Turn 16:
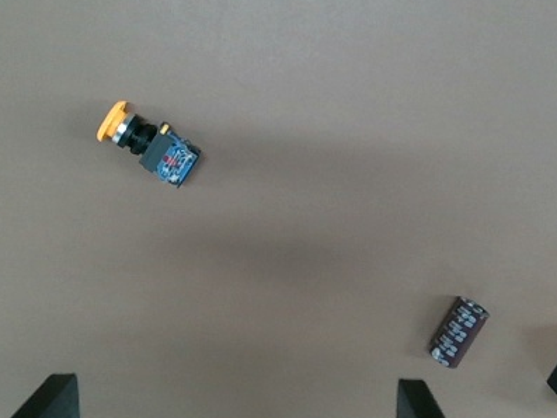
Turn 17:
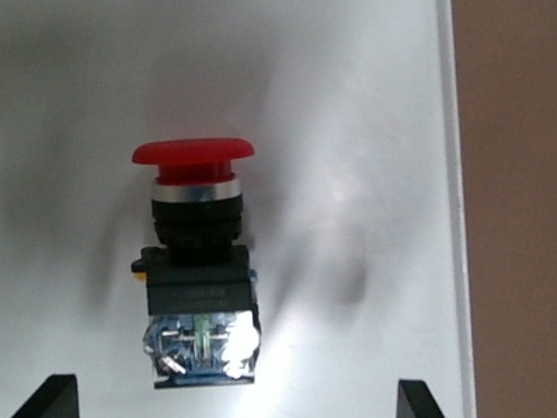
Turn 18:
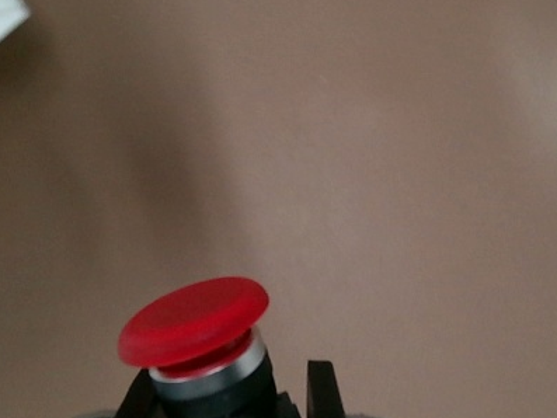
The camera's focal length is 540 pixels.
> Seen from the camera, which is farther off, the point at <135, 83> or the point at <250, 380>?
the point at <135, 83>
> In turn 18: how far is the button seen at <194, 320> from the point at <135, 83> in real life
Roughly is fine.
323 mm
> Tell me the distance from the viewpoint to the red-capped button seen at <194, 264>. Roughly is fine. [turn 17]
173 mm
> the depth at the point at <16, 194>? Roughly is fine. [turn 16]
476 mm
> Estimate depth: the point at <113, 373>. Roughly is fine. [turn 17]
202 mm
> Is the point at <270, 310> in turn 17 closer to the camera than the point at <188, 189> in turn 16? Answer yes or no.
yes
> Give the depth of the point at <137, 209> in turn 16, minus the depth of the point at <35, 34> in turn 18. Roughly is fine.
78 mm
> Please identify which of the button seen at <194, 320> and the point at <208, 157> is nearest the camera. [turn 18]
the button seen at <194, 320>
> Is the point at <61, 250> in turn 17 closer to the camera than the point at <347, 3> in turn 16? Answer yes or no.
yes
